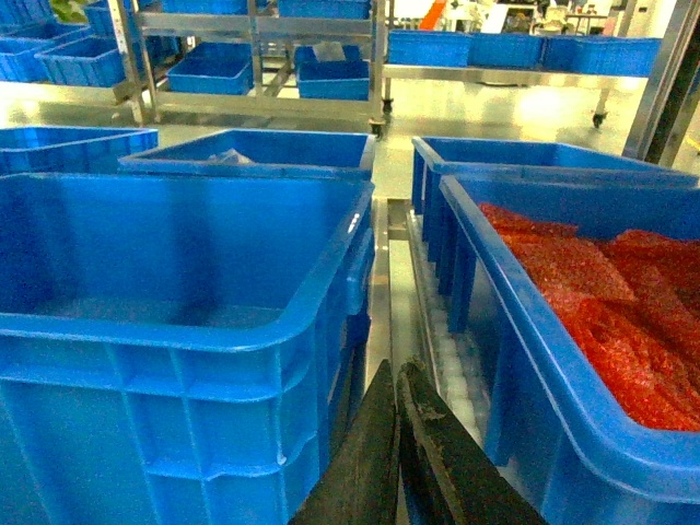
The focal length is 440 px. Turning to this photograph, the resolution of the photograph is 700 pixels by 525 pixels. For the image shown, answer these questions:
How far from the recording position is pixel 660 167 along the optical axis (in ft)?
2.15

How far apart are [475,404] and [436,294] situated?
23.0cm

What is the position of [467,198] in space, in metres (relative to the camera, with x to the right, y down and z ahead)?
(0.116, -0.081, 0.470)

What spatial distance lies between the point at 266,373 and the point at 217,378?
0.85 inches

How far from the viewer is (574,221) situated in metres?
0.60

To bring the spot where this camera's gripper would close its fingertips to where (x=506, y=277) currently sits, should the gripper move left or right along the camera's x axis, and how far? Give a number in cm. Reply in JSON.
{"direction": "right", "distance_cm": 8.5}

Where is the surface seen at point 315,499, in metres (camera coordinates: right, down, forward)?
(-0.007, 0.034, 0.066)

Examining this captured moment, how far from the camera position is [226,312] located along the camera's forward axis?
534 millimetres

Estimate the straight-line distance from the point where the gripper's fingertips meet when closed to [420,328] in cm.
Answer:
53.1

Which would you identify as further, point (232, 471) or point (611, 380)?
point (611, 380)

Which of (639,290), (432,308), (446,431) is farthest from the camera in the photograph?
(432,308)

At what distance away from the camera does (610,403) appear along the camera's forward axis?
167mm

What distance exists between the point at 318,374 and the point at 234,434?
0.05 metres

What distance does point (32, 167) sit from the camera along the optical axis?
678 millimetres

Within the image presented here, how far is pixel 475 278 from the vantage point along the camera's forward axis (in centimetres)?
46.4

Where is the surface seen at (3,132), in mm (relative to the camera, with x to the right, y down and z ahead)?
(-800, -320, 981)

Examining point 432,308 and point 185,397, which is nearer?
point 185,397

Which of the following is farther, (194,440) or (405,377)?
(194,440)

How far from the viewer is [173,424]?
0.20m

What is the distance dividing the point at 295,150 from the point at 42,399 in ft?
2.98

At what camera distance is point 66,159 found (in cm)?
75.3

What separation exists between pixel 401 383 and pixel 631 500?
0.13 m

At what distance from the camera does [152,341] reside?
173 mm

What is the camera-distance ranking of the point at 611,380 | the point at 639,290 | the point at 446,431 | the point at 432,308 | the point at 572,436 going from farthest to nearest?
the point at 432,308 → the point at 639,290 → the point at 611,380 → the point at 572,436 → the point at 446,431

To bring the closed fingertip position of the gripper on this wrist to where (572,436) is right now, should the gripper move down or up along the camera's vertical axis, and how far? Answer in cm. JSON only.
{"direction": "down", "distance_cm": 3.9}

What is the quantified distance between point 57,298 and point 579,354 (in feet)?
1.99

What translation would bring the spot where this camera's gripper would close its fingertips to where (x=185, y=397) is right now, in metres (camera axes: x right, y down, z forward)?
(-0.082, 0.029, 0.083)
